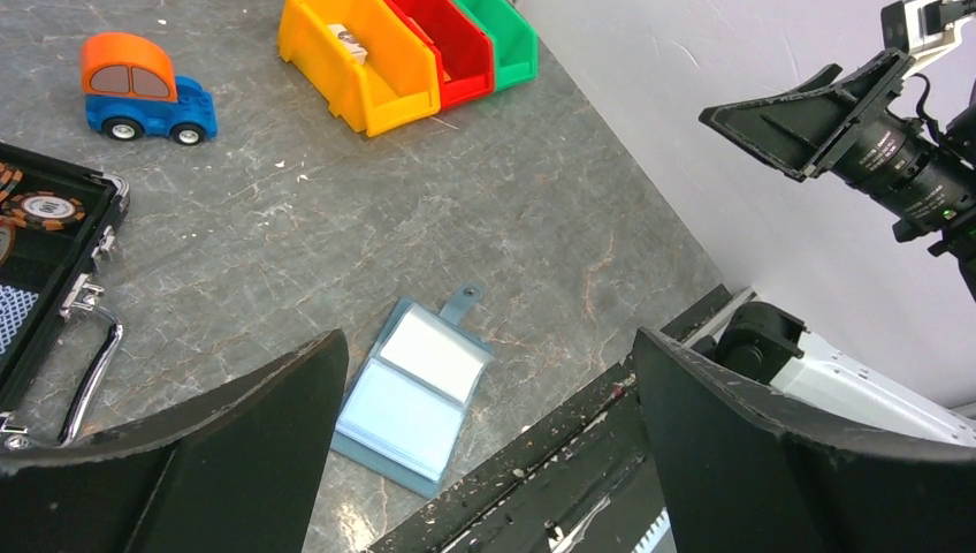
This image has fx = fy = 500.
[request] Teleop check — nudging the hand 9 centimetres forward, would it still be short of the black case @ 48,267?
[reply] Yes.
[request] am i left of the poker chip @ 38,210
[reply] No.
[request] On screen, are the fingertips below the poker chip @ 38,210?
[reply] Yes.
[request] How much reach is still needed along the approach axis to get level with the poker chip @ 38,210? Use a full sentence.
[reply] The forward offset of the poker chip @ 38,210 from the gripper's fingertips along the gripper's axis is 6.9 inches.
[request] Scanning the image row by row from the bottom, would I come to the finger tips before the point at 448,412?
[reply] No.
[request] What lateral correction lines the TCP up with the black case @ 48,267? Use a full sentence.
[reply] The side offset from the fingertips to the black case @ 48,267 works out to 12.1 inches to the left.
